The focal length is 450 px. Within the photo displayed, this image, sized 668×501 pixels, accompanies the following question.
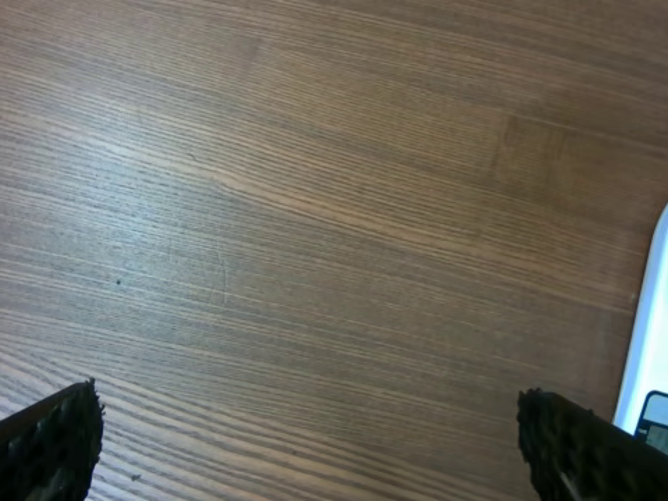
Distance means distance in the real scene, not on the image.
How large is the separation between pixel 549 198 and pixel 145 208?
0.807 feet

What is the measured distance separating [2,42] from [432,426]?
346mm

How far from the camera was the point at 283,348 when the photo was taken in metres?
0.26

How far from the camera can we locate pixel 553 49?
29.4cm

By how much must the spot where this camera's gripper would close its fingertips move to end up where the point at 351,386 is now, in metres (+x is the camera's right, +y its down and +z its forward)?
(0.014, 0.045, 0.167)

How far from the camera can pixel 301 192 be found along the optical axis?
27.2 centimetres

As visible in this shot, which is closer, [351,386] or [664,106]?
[351,386]

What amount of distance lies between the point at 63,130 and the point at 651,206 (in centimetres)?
36.6

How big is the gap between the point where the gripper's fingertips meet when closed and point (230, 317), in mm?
175

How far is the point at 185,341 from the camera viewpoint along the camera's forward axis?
0.26 metres

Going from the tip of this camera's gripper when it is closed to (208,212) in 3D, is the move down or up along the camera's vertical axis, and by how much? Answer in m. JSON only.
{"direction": "up", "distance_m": 0.057}

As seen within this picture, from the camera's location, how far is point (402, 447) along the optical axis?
261 millimetres

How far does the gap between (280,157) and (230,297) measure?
8.8 centimetres

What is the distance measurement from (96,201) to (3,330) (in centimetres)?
9.0

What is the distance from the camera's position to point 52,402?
7.9cm

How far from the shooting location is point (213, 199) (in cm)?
26.7

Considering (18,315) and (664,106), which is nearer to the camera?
(18,315)

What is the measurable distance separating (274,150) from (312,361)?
5.00 inches

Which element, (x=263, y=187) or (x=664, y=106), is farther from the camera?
(x=664, y=106)

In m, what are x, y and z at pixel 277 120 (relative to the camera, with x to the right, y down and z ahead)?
(-0.035, -0.079, 0.275)

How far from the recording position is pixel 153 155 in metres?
0.27

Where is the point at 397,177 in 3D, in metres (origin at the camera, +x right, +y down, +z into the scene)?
(0.038, -0.045, 0.277)

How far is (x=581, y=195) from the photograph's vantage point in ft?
0.94

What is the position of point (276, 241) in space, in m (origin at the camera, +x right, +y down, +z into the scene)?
(-0.034, -0.005, 0.267)

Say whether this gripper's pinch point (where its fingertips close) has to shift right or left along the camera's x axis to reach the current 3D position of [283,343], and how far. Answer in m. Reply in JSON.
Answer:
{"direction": "left", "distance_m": 0.026}
